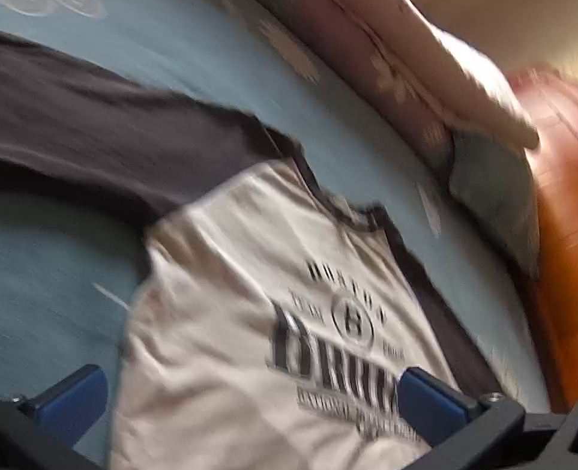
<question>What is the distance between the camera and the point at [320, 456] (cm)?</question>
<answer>23.8</answer>
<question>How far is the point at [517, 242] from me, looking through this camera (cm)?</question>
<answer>99.9</answer>
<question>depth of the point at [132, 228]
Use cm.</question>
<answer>22.9</answer>
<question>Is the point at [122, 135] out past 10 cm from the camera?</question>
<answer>yes</answer>
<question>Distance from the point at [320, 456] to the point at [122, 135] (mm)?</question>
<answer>225</answer>
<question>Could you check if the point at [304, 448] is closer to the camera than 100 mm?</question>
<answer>no</answer>
